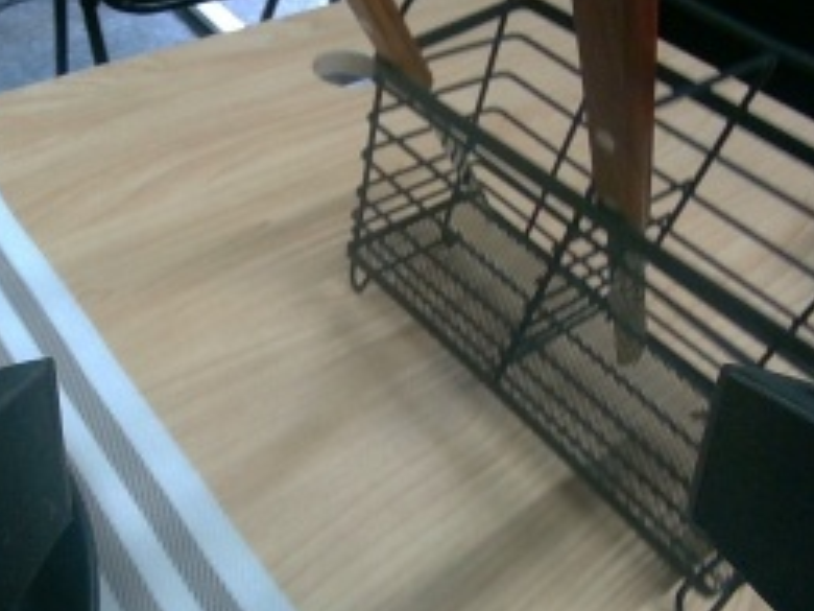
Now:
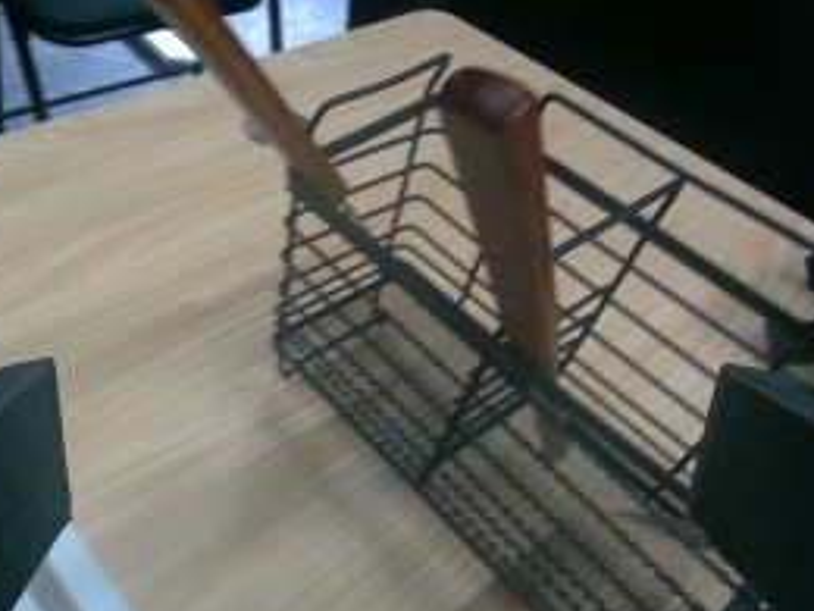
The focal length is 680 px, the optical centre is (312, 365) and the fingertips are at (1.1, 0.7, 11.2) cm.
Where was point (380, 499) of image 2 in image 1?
[450, 403]
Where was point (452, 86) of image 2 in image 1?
out of view
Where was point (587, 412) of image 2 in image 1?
[694, 273]
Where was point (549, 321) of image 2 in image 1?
[644, 175]
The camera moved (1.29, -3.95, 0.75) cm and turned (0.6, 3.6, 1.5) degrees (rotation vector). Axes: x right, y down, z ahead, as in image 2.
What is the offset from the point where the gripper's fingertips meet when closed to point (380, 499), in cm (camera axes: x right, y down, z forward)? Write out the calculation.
Same point in image 1: (450, 403)
Lens distortion: small
Corrected for the turn = (450, 403) rotated by (-0.6, -3.6, -1.5) degrees = (407, 407)
Parallax in y = 407 - 499 = -92 px
Pixels from centre = 407 - 365 = 42 px
Depth = (focal length × move down - pixels from centre × move ahead) / parallax = (680 × (-3.95) - 42 × 0.75) / (-92) = (-2686 - 31.5) / (-92) = -2717.5 / (-92) = 29.5 cm
Right of the camera = (x - centre x) × depth / focal length = (380 - 312) × 29.5 / 680 = 3.0 cm
Down from the camera = (y - centre y) × depth / focal length = (499 - 365) × 29.5 / 680 = 5.8 cm
From the fingertips = (right, down, depth) - fingertips = (3.0, 5.8, 29.5) - (1.1, 0.7, 11.2) = (1.9, 5.1, 18.3) cm
Is that point where the fingertips would close? no
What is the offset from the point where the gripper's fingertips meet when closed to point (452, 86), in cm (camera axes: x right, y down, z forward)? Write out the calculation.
Same point in image 1: out of view, so can't triangulate
Depth by eye ≈ 11.2 cm
Right of the camera = (x - centre x) × depth / focal length = (452 - 312) × 11.2 / 680 = 2.3 cm
Down from the camera = (y - centre y) × depth / focal length = (86 - 365) × 11.2 / 680 = -4.6 cm
From the fingertips = (right, down, depth) - fingertips = (2.3, -4.6, 11.2) - (1.1, 0.7, 11.2) = (1.2, -5.3, 0.0) cm
Is that point where the fingertips would close? no
